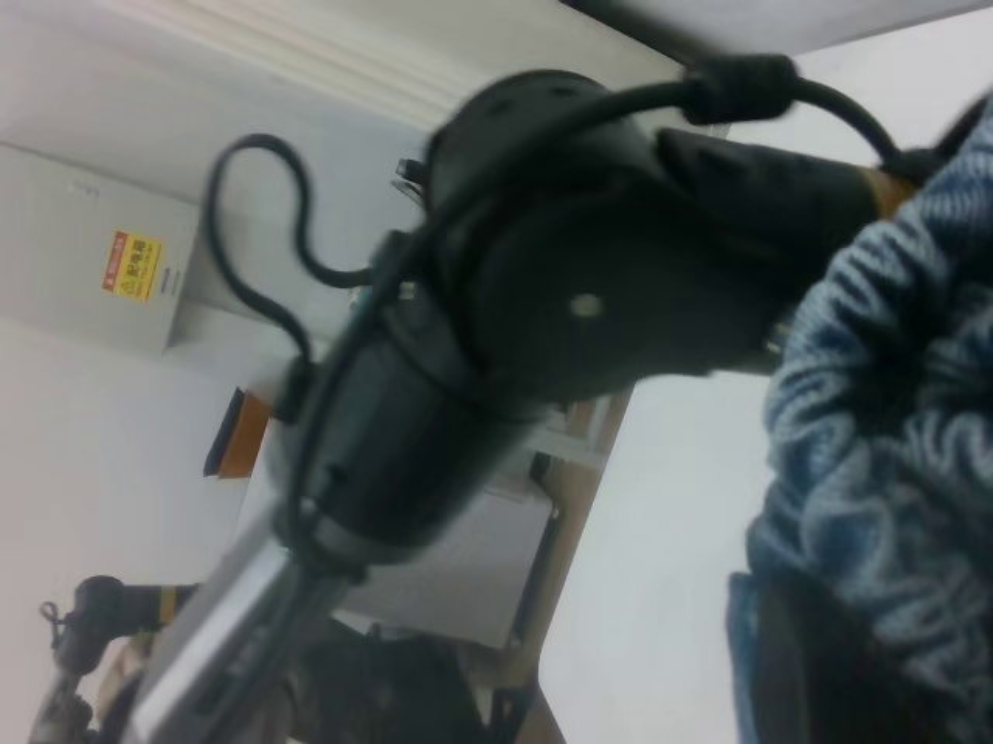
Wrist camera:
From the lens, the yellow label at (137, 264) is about 2.9 meters away.
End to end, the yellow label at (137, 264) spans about 0.2 meters.
